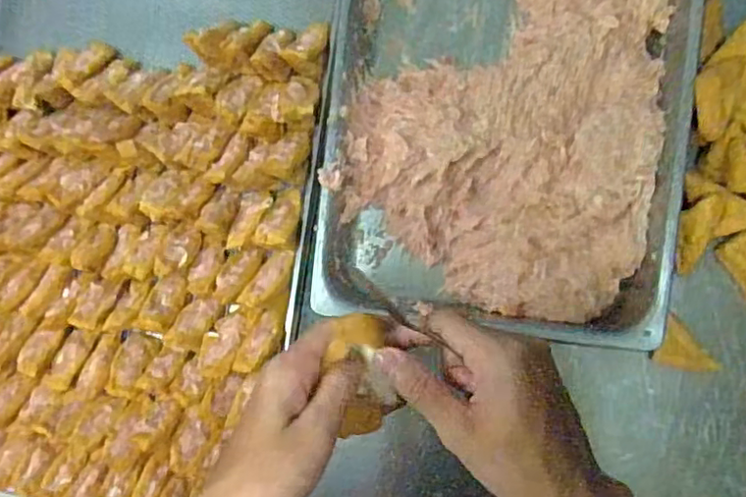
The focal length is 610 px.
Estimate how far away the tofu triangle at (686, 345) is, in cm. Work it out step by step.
Endpoints: (660, 345), (718, 369)
Physical span ≈ 6.0 cm
Span in the image = sqrt((718 - 660)^2 + (369 - 345)^2) = 63 px
Distance from the camera = focal length * physical span / span in the image = 610 * 6.0 / 63 = 58.1 cm
